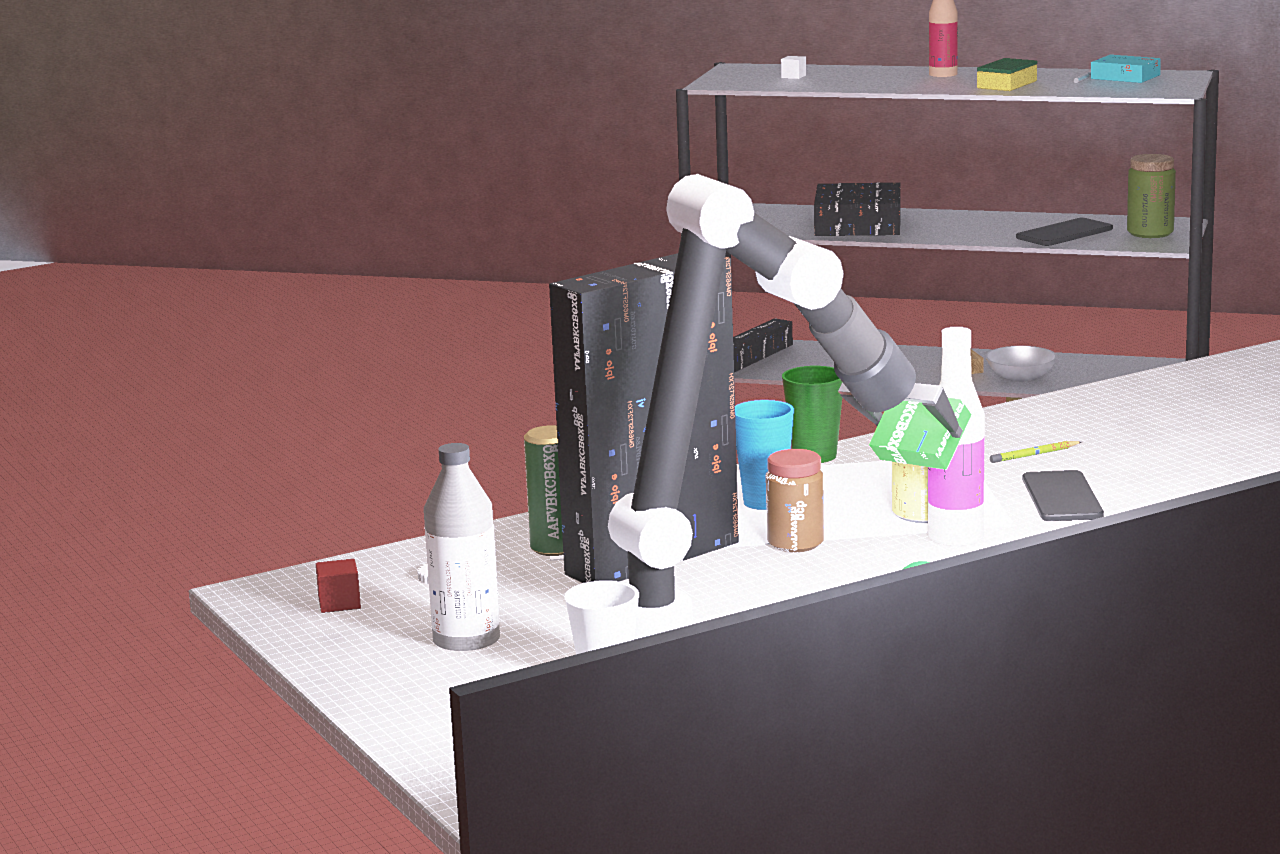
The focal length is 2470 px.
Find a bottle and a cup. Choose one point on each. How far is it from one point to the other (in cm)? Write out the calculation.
Bottle: at (461, 556), depth ≈ 241.7 cm
Cup: at (758, 443), depth ≈ 275.3 cm
Offset across the image ≈ 32.5 cm
Depth offset = 275.3 - 241.7 = 33.6 cm
Total distance = √(offset across the image² + depth offset²) = √(32.5² + 33.6²) = 46.7 cm
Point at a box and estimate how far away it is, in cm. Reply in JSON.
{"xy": [614, 409], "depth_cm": 254.1}
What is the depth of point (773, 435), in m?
2.75
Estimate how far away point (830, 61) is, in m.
6.12
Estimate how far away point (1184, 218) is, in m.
4.00
